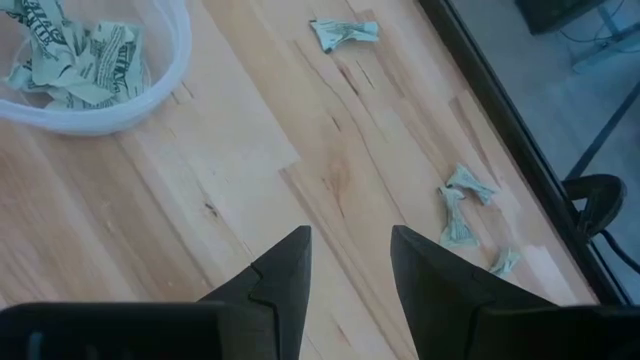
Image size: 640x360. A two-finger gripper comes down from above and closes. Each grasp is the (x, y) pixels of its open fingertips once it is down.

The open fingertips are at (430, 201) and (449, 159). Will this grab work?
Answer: No

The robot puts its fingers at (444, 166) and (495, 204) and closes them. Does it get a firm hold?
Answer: Yes

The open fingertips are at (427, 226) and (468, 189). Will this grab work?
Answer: No

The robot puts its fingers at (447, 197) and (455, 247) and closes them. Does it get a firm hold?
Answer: No

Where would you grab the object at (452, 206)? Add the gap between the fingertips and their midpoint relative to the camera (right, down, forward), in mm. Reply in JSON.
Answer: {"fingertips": [[437, 229], [464, 214]], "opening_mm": 39, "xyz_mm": [114, 35, 284]}

